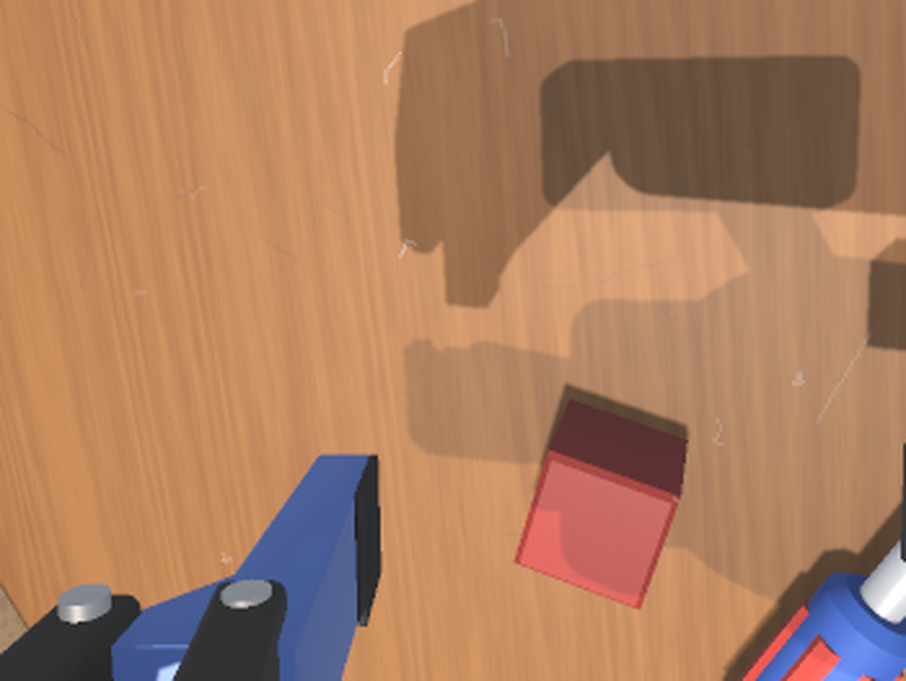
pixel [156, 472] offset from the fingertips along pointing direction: 11.0 cm
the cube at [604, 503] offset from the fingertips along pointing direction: 5.0 cm
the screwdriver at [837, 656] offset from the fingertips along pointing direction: 4.9 cm
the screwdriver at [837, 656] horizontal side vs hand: right
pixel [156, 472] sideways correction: 11.1 cm to the left
